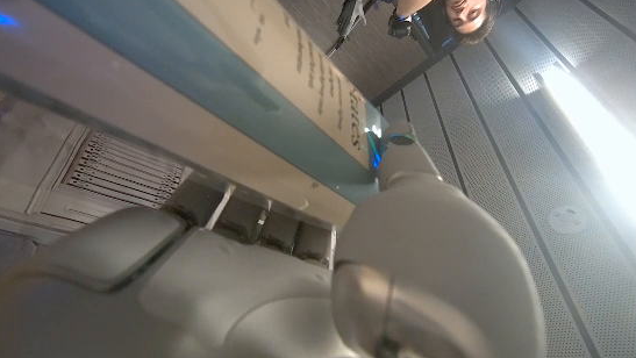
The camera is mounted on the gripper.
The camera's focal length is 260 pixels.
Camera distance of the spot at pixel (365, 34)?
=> 6.3 feet
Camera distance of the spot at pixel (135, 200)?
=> 1.8 feet
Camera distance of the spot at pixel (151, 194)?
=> 1.8 feet
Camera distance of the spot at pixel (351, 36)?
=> 6.3 feet
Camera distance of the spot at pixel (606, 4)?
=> 4.2 feet
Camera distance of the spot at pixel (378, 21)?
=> 6.1 feet
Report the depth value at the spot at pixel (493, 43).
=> 5.3 feet
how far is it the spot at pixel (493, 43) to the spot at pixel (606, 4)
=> 1.5 feet
